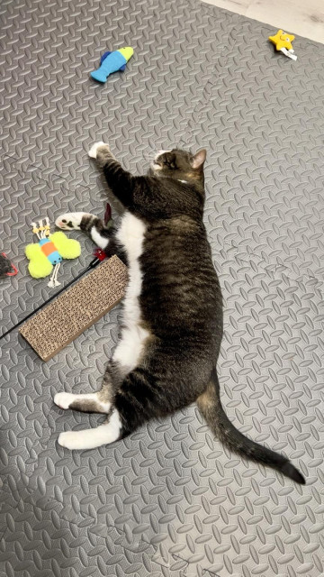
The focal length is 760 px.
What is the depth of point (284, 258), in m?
1.484
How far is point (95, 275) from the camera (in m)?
1.394
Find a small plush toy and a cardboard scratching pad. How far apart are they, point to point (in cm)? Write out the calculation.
Small plush toy: at (49, 252), depth ≈ 140.1 cm
Cardboard scratching pad: at (76, 308), depth ≈ 137.3 cm
Gap across the image ≈ 11.5 cm
Depth gap = 140.1 - 137.3 = 2.8 cm
Straight-line distance = √(gap across the image² + depth gap²) = √(11.5² + 2.8²) = 11.8 cm
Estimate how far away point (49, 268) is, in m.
1.398
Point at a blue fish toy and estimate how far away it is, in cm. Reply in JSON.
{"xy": [112, 63], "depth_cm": 152.3}
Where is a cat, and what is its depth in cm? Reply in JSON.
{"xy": [162, 307], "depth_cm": 132.6}
